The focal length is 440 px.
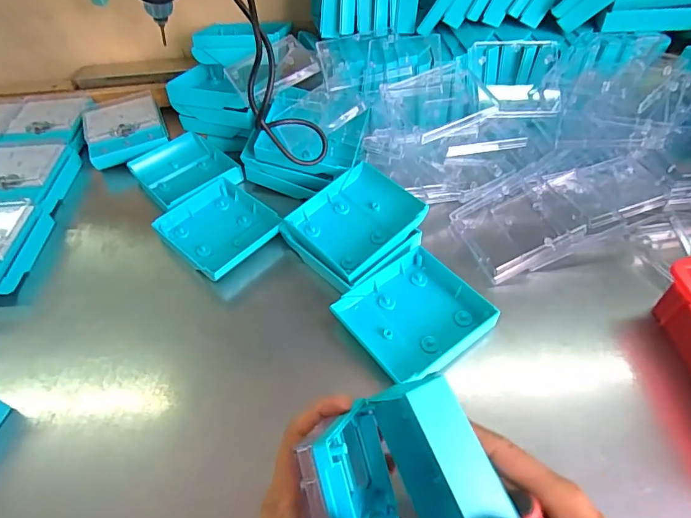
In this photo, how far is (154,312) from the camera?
0.444 meters

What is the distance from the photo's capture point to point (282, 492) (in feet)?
0.823

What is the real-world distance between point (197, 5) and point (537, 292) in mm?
608

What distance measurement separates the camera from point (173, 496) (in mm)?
360

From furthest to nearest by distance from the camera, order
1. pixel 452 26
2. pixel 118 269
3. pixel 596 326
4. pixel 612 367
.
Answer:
1. pixel 452 26
2. pixel 118 269
3. pixel 596 326
4. pixel 612 367

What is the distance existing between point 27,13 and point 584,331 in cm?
84.7

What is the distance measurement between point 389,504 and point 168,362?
0.762 feet

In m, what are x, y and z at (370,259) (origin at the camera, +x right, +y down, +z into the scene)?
(0.024, 0.000, 0.433)

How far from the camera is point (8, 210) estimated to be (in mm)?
497

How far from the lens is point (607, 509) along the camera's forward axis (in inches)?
12.40

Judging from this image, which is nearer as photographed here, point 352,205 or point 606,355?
point 606,355

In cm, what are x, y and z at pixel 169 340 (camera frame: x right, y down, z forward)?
(-17.0, 7.8, 42.5)

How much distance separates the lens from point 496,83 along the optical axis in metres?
0.542

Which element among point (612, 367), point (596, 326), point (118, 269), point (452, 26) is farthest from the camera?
point (452, 26)

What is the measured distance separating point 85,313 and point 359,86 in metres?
0.388

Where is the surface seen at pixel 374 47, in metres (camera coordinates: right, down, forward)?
(0.035, -0.252, 0.522)

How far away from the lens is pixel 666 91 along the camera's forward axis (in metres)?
0.448

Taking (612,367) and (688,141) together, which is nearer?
(612,367)

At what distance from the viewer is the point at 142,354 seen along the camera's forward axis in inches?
16.19

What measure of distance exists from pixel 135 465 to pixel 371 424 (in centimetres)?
20.2

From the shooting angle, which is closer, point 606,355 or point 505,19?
point 606,355

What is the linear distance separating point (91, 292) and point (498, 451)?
1.359 ft

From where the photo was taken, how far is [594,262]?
0.465 m
